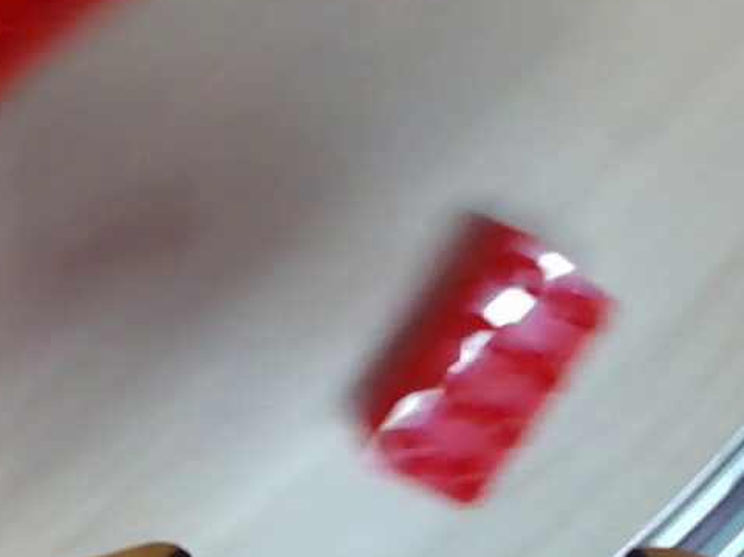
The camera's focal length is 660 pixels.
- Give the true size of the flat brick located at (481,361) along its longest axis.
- 6 centimetres.
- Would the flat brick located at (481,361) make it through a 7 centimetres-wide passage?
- Yes.
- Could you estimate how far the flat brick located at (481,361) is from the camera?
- 14 centimetres.
